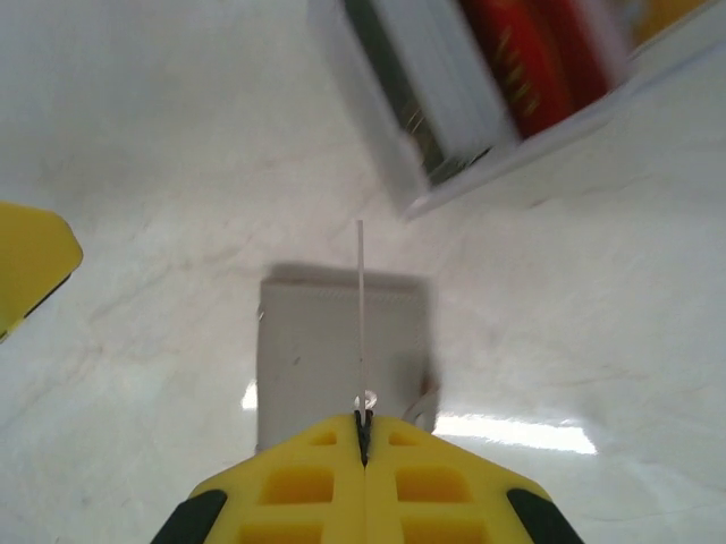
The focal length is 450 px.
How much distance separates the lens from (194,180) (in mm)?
229

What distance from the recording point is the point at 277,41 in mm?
211

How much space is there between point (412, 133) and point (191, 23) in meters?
0.142

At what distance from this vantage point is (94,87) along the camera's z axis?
0.236 metres

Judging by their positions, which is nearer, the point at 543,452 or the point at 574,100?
the point at 574,100

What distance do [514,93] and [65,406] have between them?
294mm

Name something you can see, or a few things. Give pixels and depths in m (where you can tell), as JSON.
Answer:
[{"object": "card holder", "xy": [312, 351], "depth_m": 0.214}, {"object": "thin card", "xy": [361, 306]}]

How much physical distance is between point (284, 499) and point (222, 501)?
0.014m

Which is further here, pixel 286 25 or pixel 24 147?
pixel 24 147

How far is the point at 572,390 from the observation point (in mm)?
200

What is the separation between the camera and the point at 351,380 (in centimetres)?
21.2

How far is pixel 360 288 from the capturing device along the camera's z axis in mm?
212

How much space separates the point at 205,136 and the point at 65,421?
193 millimetres

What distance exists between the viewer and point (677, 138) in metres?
0.179

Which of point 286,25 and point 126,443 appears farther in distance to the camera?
point 126,443

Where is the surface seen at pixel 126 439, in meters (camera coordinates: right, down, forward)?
(-0.135, 0.097, 0.259)

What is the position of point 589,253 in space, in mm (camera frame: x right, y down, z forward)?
(100, -9, 192)

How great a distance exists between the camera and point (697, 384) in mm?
188
